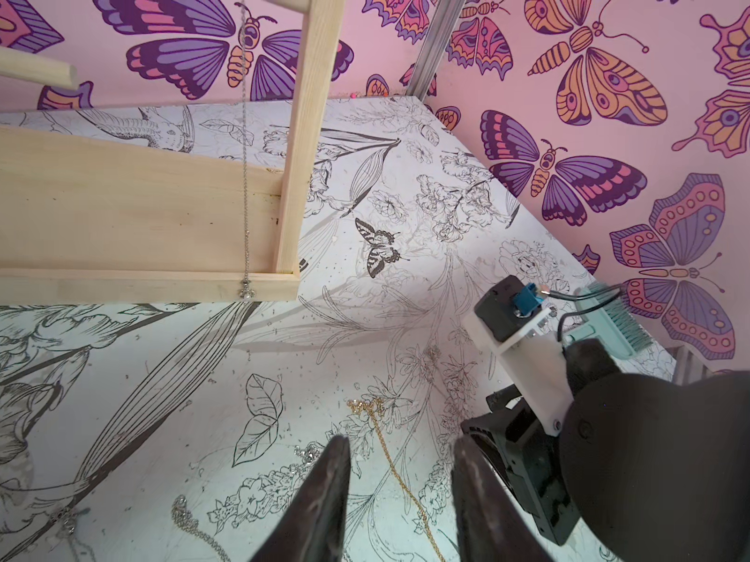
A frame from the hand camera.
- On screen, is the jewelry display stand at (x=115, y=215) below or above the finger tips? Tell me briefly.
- In the picture, the jewelry display stand at (x=115, y=215) is above the finger tips.
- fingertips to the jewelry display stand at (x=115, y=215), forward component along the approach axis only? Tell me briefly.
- The jewelry display stand at (x=115, y=215): 0.230 m.
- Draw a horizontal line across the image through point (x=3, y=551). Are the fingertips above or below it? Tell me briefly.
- The fingertips appear above point (x=3, y=551) in the image.
